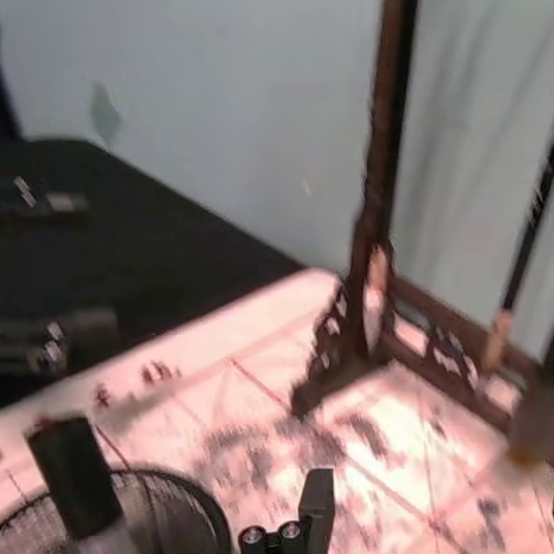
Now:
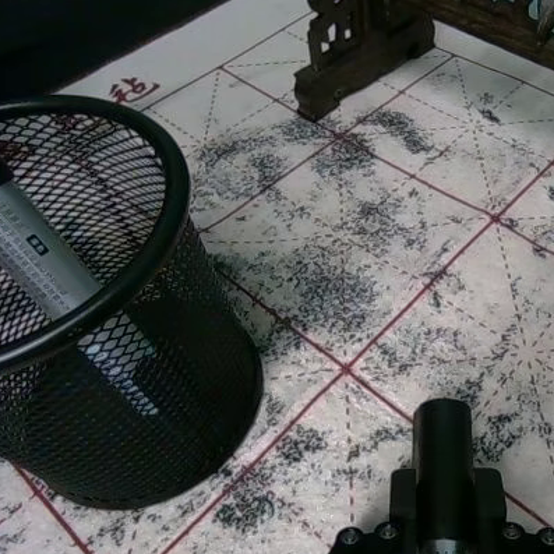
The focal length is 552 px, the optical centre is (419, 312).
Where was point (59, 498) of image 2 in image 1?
out of view
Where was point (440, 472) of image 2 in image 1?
out of view
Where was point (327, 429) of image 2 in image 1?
out of view
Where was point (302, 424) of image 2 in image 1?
out of view
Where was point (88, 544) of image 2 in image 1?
out of view
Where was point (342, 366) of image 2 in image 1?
out of view
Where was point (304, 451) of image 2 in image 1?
out of view
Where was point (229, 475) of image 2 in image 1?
out of view
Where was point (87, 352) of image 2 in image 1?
out of view
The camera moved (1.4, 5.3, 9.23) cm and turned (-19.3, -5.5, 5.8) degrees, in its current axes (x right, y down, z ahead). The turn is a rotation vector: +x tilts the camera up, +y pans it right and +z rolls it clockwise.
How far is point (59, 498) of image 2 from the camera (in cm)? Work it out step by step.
In image 1: out of view, so can't triangulate
Depth ≈ 18.2 cm
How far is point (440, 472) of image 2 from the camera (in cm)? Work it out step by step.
In image 1: out of view, so can't triangulate
Depth ≈ 15.3 cm
